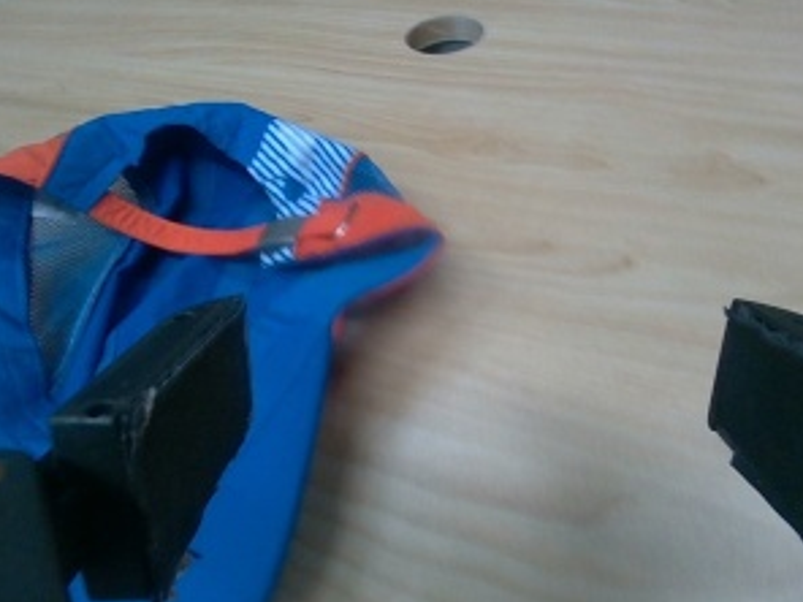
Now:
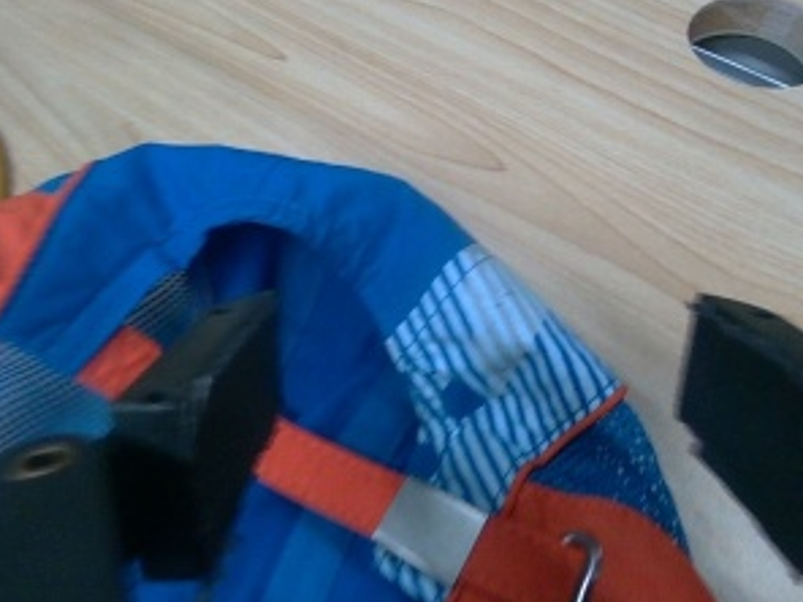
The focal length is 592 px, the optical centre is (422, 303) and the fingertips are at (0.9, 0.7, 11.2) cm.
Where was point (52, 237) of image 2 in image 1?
[65, 151]
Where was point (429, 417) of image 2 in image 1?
[280, 205]
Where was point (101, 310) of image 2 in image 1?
[96, 183]
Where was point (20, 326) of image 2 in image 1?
[58, 185]
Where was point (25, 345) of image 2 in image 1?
[62, 194]
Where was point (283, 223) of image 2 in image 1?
[183, 122]
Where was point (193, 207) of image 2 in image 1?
[135, 132]
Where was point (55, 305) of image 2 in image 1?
[74, 177]
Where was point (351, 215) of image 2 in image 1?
[218, 119]
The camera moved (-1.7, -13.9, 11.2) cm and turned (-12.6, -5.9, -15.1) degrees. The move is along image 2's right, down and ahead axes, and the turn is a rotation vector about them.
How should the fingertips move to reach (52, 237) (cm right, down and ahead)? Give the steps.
Same point in image 1: (65, 151)
Lens distortion: small
Corrected for the turn = (65, 151) rotated by (12.6, 5.9, 15.1) degrees = (183, -72)
Shift in y = -72 − 237 = -309 px
Pixels from centre = -72 − 303 = -375 px
Depth = (focal length × move down − pixels from centre × move ahead) ÷ shift = (592 × (-13.9) − (-375) × 11.2) ÷ (-309) = (-8228.8 − (-4200)) ÷ (-309) = -4028.8 ÷ (-309) = 13.0 cm
Right of the camera = (x − centre x) × depth ÷ focal length = (52 − 422) × 13.0 ÷ 592 = -8.1 cm
Down from the camera = (y − centre y) × depth ÷ focal length = (237 − 303) × 13.0 ÷ 592 = -1.4 cm
Offset = (right, down, depth) − fingertips = (-8.1, -1.4, 13.0) − (0.9, 0.7, 11.2) = (-9.0, -2.1, 1.8) cm
Would the fingertips close on that exact spot? no
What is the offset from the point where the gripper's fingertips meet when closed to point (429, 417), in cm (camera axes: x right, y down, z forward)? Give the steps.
Same point in image 1: (280, 205)
Lens distortion: small
Corrected for the turn = (280, 205) rotated by (12.6, 5.9, 15.1) degrees = (385, 40)
Shift in y = 40 − 417 = -377 px
Pixels from centre = 40 − 303 = -263 px
Depth = (focal length × move down − pixels from centre × move ahead) ÷ shift = (592 × (-13.9) − (-263) × 11.2) ÷ (-377) = (-8228.8 − (-2945.6)) ÷ (-377) = -5283.2 ÷ (-377) = 14.0 cm
Right of the camera = (x − centre x) × depth ÷ focal length = (429 − 422) × 14.0 ÷ 592 = 0.2 cm
Down from the camera = (y − centre y) × depth ÷ focal length = (417 − 303) × 14.0 ÷ 592 = 2.7 cm
Offset = (right, down, depth) − fingertips = (0.2, 2.7, 14.0) − (0.9, 0.7, 11.2) = (-0.7, 2.0, 2.8) cm
Would the fingertips close on that exact spot? no
